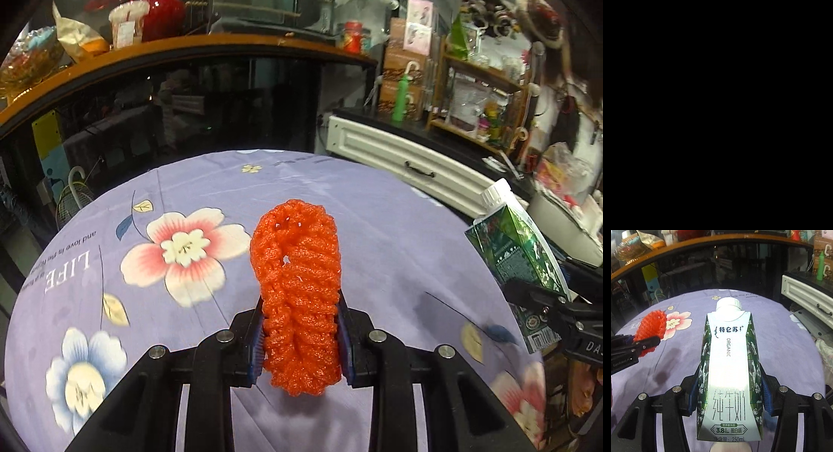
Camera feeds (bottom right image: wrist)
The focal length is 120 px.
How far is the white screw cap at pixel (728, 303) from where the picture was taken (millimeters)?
Close to 120 millimeters.
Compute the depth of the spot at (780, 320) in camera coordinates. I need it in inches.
12.4 inches, roughly.
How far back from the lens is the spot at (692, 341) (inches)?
12.2 inches or so.
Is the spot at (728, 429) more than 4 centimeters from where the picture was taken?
yes
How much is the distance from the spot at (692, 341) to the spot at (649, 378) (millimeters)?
I'd say 146 millimeters.
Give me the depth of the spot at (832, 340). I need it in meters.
Its depth is about 0.516 meters.
